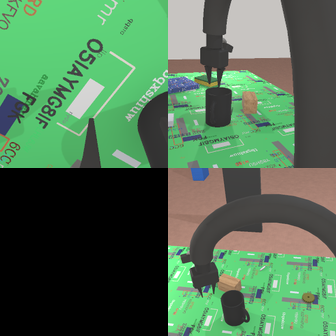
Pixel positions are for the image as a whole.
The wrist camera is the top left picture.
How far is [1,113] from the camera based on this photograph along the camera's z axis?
0.23 m

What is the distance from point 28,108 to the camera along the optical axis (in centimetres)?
23.0

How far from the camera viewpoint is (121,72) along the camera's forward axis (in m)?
0.21

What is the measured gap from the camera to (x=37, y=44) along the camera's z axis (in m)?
0.20

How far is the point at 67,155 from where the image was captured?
0.26m

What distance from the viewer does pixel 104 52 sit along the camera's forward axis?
204 millimetres

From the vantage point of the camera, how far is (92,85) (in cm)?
21.9
